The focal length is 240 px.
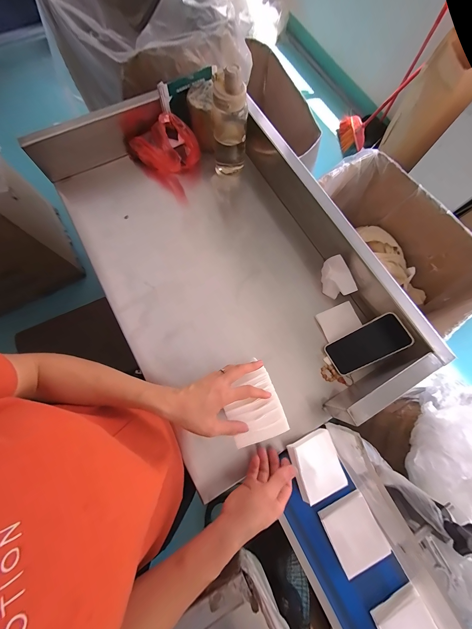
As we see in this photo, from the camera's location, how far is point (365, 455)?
37.0 cm

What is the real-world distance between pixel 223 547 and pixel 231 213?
65.5 centimetres

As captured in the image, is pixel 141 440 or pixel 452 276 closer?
pixel 141 440

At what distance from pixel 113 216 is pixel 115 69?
63.0 cm

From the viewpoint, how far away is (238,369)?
39.9 cm

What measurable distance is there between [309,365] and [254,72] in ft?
4.80

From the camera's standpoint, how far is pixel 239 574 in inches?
13.73

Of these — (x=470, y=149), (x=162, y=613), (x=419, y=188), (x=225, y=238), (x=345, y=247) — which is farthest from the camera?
(x=470, y=149)

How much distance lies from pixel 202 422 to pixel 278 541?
2.735 ft

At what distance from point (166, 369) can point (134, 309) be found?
5.98 inches

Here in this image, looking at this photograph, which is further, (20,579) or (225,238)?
(225,238)

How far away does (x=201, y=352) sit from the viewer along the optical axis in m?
0.55

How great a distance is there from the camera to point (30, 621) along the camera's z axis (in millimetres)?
156

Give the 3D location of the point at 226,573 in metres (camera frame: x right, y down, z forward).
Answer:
(-0.014, 0.387, 0.353)

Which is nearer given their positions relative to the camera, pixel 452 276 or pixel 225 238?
pixel 225 238

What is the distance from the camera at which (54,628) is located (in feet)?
0.54

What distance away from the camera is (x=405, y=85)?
1418 mm

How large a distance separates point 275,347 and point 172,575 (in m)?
0.40

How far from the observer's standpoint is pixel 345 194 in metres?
0.95

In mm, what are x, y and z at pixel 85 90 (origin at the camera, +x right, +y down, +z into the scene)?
(-617, -921, 968)

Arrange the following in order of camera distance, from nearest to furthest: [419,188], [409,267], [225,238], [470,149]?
[225,238]
[419,188]
[409,267]
[470,149]

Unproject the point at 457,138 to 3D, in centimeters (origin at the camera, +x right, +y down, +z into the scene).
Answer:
(107.8, -86.0, 114.9)

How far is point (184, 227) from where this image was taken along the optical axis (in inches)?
23.58
